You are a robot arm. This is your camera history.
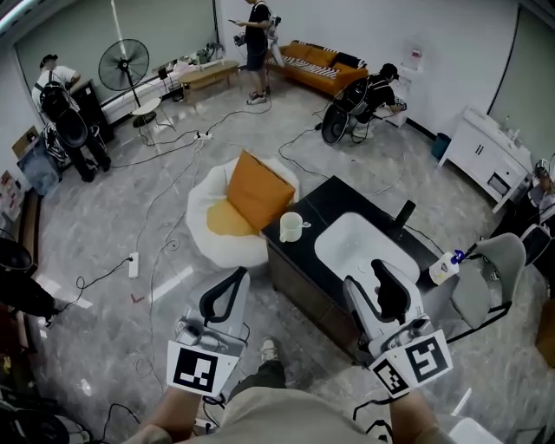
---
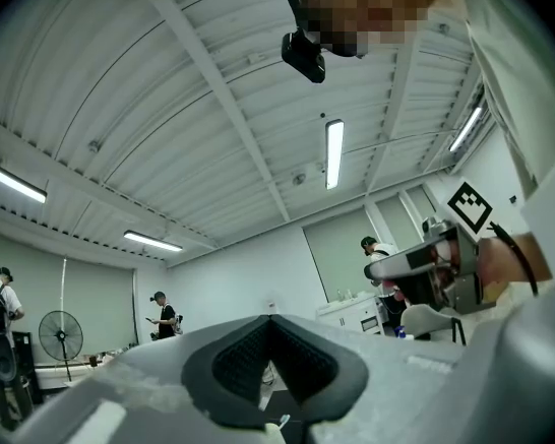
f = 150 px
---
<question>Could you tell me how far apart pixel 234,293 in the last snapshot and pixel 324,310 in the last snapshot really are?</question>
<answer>As the crow flies, pixel 234,293 in the last snapshot to pixel 324,310 in the last snapshot is 189 centimeters.</answer>
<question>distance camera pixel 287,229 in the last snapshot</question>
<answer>The camera sees pixel 287,229 in the last snapshot at a depth of 333 centimeters.</answer>
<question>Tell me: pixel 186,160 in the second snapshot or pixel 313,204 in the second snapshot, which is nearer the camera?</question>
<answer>Of the two, pixel 186,160 in the second snapshot and pixel 313,204 in the second snapshot, the one nearest the camera is pixel 186,160 in the second snapshot.</answer>
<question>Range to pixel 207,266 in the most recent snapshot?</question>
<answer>Measured from the camera, pixel 207,266 in the most recent snapshot is 342 centimeters away.</answer>
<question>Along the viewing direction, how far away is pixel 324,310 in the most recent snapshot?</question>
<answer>Pixel 324,310 in the most recent snapshot has a depth from the camera of 222 centimeters.</answer>
